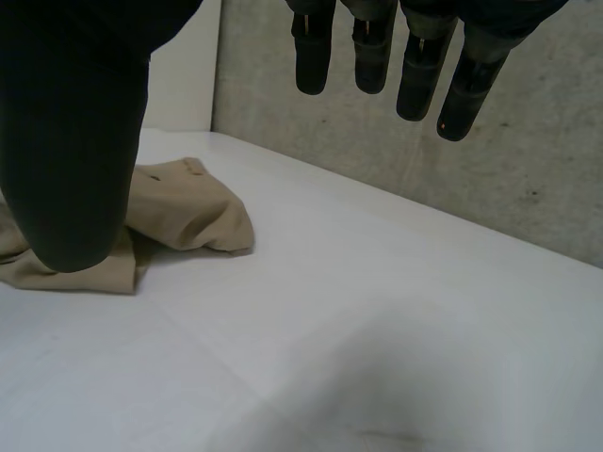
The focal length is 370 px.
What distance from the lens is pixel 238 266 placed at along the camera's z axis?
35.4cm

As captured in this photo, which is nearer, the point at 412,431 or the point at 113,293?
the point at 412,431

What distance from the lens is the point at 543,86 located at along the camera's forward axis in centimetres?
54.5

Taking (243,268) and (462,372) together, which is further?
(243,268)

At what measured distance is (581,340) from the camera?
13.30 inches

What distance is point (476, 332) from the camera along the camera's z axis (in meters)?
0.320

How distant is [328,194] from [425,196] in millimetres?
196

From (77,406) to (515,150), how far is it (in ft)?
2.101

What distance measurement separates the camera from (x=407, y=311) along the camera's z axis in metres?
0.332

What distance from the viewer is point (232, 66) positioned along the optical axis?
3.081 feet

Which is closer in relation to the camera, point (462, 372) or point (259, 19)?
point (462, 372)

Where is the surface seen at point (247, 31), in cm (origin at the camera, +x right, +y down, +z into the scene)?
(-12.2, -46.0, 88.5)

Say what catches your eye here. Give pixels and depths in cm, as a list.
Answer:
- garment (178,207): 34.8 cm

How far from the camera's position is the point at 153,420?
0.633 feet

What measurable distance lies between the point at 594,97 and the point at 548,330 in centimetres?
36.8

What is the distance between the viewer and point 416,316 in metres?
0.327

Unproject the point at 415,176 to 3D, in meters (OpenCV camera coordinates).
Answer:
(0.219, -0.087, 0.696)

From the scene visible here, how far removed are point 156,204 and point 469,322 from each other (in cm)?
30.4
